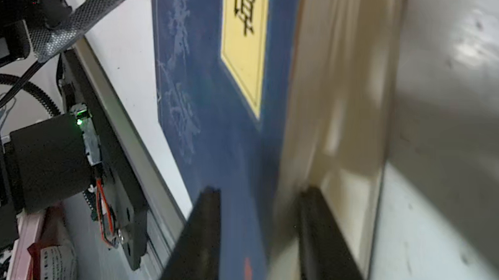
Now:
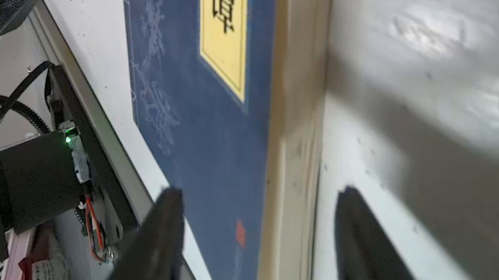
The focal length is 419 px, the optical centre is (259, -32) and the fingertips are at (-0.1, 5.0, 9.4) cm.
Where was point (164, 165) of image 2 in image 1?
[184, 172]
